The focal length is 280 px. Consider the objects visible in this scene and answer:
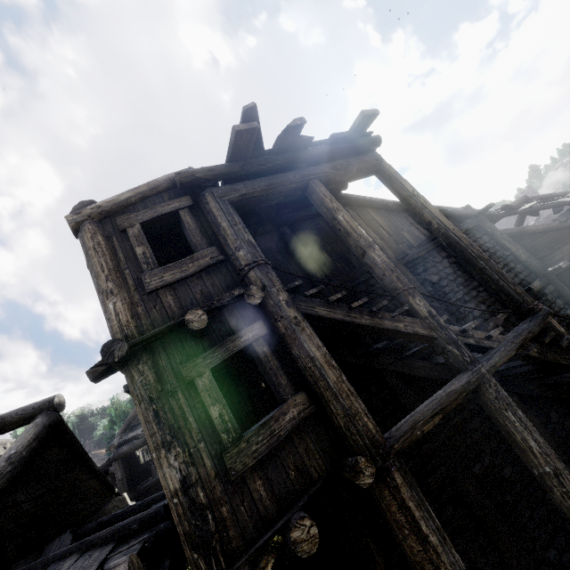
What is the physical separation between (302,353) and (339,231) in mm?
2839

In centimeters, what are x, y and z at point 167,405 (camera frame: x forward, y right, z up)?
(364, -150, -154)

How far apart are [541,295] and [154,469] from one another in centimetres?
1943

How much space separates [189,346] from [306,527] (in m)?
2.59

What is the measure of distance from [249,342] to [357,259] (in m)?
5.13

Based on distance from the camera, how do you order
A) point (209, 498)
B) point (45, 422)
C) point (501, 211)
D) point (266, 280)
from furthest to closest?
1. point (501, 211)
2. point (45, 422)
3. point (266, 280)
4. point (209, 498)

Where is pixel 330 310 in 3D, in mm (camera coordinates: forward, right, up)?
(4777, 769, -425)

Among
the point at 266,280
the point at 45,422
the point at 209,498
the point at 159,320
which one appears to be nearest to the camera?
the point at 209,498

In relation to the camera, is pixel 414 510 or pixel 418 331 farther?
pixel 418 331

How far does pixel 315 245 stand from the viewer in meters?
8.23

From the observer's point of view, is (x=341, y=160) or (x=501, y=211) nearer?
(x=341, y=160)

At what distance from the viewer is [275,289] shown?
4.64m

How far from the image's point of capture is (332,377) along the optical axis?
4.09 meters

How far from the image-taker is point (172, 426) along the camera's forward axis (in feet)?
11.5

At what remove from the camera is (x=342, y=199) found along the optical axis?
365 inches

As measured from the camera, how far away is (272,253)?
7762 mm

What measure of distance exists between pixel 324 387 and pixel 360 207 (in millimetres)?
7107

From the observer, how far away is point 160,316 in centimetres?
426

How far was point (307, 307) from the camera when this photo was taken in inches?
186

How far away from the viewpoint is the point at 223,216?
5141 millimetres

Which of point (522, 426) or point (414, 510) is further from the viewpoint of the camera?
point (522, 426)

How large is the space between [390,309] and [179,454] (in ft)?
20.0

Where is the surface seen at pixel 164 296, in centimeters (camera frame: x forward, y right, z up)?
(445, -188, -17)
